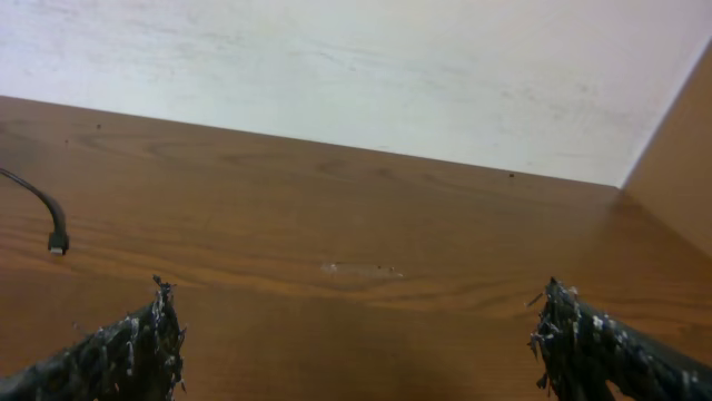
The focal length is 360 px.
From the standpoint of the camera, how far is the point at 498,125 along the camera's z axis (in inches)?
23.45

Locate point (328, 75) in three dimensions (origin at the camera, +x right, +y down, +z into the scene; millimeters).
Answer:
(-37, -189, 551)

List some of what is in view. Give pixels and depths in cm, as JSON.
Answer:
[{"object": "pale wall", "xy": [334, 67], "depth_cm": 54.5}]

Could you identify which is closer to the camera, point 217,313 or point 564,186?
point 217,313

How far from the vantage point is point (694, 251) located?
49.7cm

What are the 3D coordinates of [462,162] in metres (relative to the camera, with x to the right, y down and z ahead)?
(0.191, -0.064, 0.629)

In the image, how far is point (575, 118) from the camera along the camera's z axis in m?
0.593

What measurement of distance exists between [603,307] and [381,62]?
1.381 feet

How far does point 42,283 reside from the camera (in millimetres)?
288

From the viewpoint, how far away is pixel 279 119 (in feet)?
1.918

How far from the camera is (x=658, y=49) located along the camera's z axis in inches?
21.38

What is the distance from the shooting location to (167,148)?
1.667ft

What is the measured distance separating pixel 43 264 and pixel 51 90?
39.4cm

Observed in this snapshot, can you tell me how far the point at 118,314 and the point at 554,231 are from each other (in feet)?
1.635

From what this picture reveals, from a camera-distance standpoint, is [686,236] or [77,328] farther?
[686,236]

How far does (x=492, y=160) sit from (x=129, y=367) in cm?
63.3

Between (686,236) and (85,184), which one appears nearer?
(85,184)

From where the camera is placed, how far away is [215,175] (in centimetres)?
47.0
